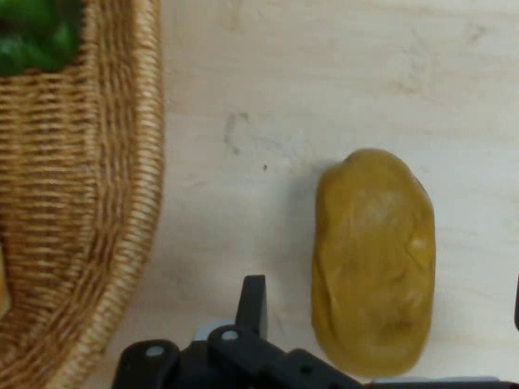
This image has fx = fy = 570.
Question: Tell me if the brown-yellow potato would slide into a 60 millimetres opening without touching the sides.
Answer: Yes.

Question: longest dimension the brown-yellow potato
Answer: Around 92 millimetres, longest side.

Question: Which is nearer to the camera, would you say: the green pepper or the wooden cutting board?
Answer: The green pepper.

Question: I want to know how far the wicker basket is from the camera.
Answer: 264 millimetres, roughly.

